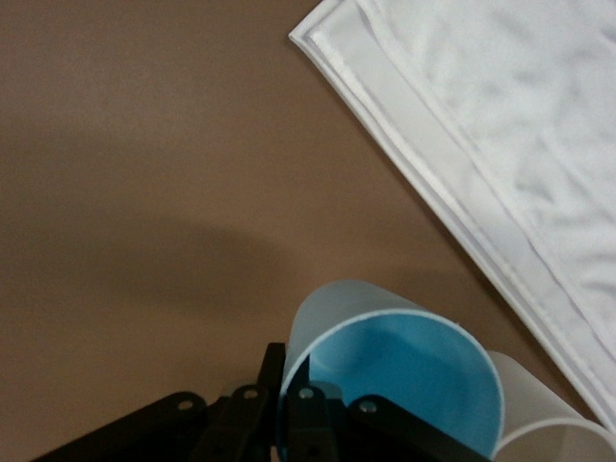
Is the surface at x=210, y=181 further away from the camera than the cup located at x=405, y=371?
Yes.
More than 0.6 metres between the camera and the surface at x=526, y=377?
No.
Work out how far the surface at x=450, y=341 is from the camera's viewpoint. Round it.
0.17 metres.
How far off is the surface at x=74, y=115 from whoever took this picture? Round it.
0.27 metres.
